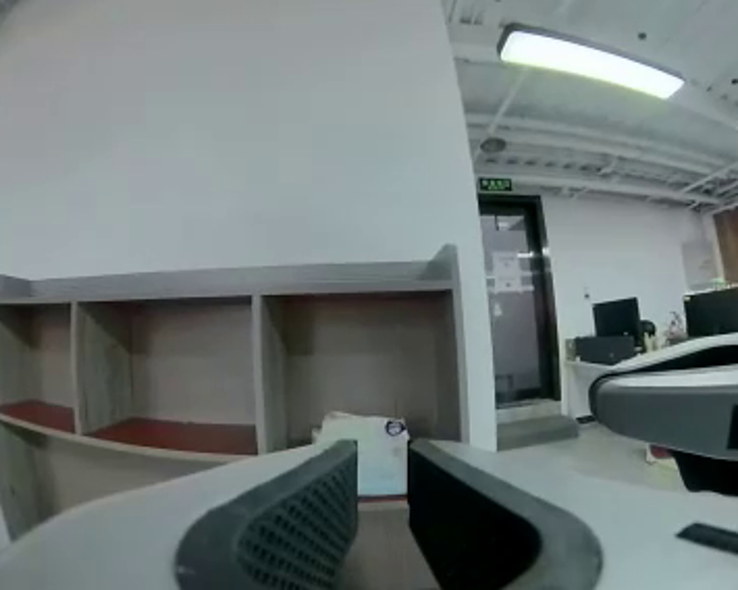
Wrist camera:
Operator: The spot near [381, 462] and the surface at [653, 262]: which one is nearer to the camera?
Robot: The spot near [381, 462]
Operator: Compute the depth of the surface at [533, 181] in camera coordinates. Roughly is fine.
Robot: 114 inches
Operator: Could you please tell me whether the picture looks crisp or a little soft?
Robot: The picture looks a little soft, with fine details slightly blurred.
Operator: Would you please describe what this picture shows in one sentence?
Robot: A gripper with two dark fingers points toward a pale package in a grey wooden shelf unit against a white wall, with a door and desks with monitors in the office behind.
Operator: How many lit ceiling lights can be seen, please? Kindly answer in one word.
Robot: One
